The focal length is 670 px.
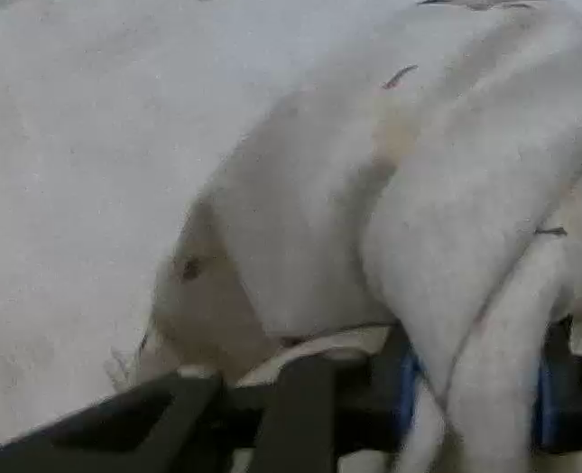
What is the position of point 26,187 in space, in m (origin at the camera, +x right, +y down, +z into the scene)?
(-0.296, -0.047, 0.700)

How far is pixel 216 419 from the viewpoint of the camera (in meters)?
0.090

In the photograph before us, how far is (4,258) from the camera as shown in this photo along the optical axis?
0.608 metres

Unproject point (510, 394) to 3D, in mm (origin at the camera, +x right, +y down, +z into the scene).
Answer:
(34, 26, 101)

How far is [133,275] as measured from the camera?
56.2 cm

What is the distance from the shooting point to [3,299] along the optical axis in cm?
56.0

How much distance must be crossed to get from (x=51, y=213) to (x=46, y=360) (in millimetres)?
202

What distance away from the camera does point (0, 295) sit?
56.2cm

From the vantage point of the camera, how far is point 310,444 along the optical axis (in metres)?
0.078

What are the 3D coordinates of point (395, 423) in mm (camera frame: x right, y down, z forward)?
(14, 28, 95)

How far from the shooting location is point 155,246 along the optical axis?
58.5 centimetres

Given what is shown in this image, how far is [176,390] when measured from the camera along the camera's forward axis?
9.3 centimetres

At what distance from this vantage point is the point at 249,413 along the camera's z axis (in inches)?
3.61
